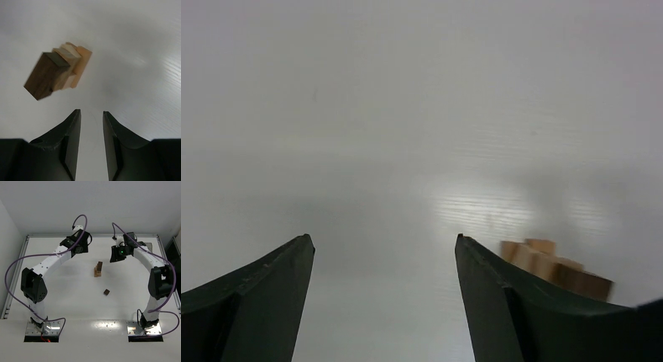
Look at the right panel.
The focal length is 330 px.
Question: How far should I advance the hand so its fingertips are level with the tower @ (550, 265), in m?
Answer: About 0.053 meters.

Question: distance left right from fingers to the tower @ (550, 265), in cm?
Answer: Probably 13.5 centimeters right.

